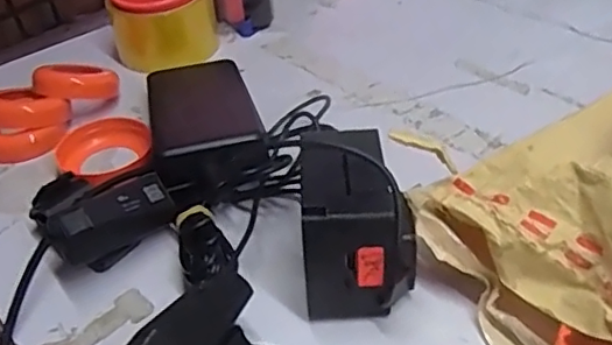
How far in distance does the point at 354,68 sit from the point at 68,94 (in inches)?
9.14

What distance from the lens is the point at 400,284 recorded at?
35.0cm

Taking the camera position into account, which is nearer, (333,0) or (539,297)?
(539,297)

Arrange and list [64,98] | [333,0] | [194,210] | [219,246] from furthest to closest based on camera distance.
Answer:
[333,0] → [64,98] → [194,210] → [219,246]

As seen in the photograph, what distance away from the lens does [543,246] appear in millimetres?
319

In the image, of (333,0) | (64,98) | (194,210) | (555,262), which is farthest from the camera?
(333,0)

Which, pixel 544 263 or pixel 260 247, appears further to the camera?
pixel 260 247

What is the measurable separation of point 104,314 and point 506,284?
21.5cm

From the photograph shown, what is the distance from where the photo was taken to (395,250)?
325mm

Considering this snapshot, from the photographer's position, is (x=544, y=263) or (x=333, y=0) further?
(x=333, y=0)

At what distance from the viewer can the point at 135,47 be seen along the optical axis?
0.59 m

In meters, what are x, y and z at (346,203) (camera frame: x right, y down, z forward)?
(0.019, 0.015, 0.317)

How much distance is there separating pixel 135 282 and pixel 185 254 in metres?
0.04

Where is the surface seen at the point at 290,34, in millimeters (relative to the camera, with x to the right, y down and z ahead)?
(-14, -130, 619)

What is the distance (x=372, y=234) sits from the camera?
32.0 centimetres

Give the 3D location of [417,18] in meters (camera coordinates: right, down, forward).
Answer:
(0.105, -0.145, 0.622)

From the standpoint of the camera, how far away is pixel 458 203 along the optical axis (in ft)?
1.11

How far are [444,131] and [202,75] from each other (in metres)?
0.20

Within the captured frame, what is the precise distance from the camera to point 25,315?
14.36 inches

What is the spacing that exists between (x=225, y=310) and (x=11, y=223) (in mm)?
185

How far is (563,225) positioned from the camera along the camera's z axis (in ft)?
1.06

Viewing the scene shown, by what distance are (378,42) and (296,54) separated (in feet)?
0.24

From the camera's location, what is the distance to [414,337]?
1.138ft
